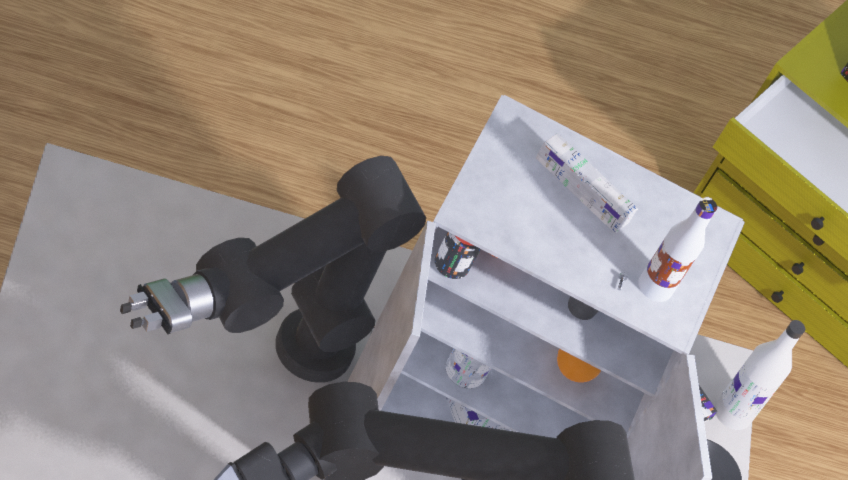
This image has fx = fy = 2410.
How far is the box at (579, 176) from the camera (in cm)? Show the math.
Physical span: about 19.3 cm
Opposite edges: (543, 143), (628, 222)
Span in the image = sqrt((628 - 543)^2 + (222 - 143)^2) = 116 px
Distance from the camera = focal length * physical span / span in the image = 2410 * 19.3 / 116 = 401.0 cm
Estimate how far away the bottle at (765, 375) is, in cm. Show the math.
Physical span: about 7.4 cm
Opposite edges: (745, 361), (778, 385)
Span in the image = sqrt((778 - 745)^2 + (385 - 361)^2) = 41 px
Distance from the camera = focal length * physical span / span in the image = 2410 * 7.4 / 41 = 435.0 cm
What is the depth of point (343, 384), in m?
3.706
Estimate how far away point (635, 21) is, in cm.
601.0
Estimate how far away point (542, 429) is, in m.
4.210
